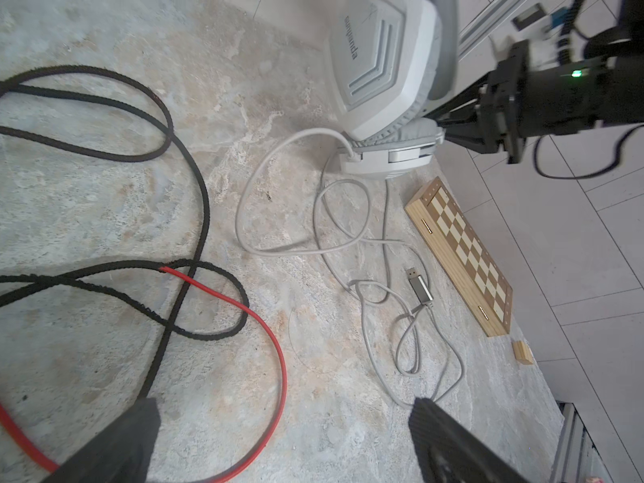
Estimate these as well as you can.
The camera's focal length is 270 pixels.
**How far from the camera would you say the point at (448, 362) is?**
About 37.0 centimeters.

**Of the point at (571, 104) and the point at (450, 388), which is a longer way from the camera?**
The point at (450, 388).

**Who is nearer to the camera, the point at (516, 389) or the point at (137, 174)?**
The point at (137, 174).

